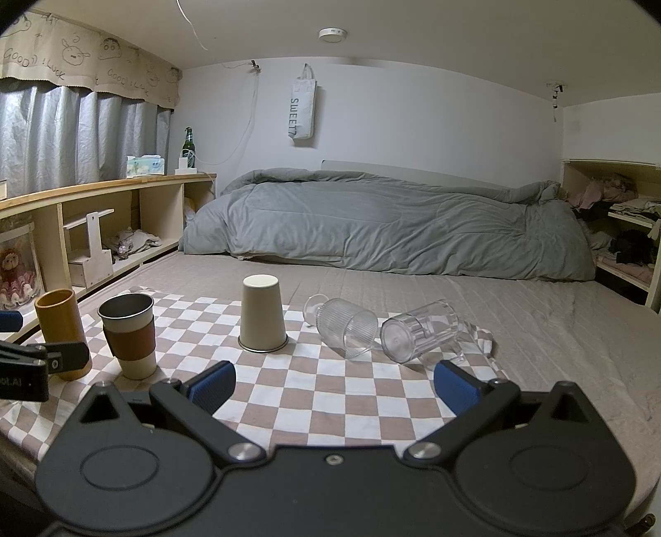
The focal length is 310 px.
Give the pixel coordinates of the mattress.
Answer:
(517, 322)

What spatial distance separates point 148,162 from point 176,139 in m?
0.489

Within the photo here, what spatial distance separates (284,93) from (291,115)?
0.179 meters

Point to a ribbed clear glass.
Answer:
(346, 329)

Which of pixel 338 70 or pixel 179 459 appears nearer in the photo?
pixel 179 459

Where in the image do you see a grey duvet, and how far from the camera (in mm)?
(393, 223), 1198 mm

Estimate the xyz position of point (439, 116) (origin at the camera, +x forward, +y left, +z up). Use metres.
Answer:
(1.332, -0.519, 0.864)

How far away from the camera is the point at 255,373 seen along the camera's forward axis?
406 millimetres

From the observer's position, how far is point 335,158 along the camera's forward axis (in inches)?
56.51

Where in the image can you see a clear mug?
(418, 336)

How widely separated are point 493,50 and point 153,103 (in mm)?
1616

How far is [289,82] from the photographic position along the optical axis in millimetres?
1296

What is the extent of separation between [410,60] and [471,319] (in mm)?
1281

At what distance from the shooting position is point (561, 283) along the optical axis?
110.0 cm

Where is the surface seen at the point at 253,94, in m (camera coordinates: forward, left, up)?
(1.320, 0.430, 0.990)

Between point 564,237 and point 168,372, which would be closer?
point 168,372

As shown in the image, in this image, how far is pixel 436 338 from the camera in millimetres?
452

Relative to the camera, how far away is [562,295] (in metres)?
0.975

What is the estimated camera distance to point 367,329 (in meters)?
0.474

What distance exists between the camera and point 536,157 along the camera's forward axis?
135.5 centimetres

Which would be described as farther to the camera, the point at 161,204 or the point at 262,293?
the point at 161,204
